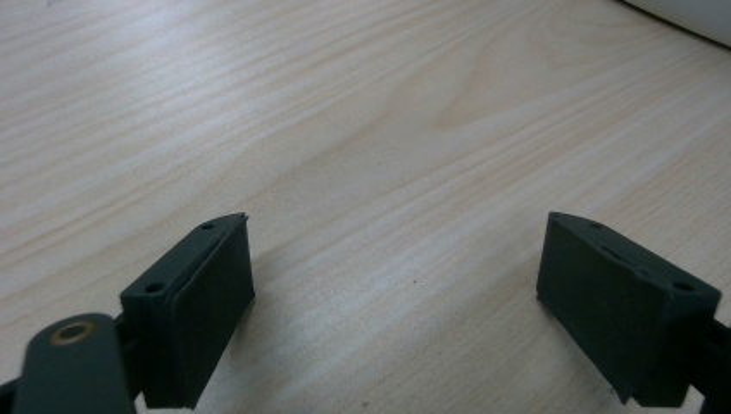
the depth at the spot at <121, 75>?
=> Roughly 0.143 m.
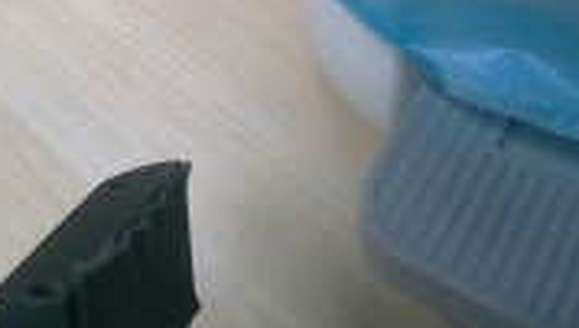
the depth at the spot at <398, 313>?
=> Roughly 0.130 m.
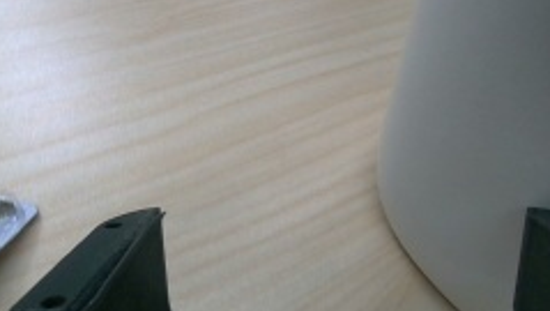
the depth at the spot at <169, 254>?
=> Roughly 0.149 m.
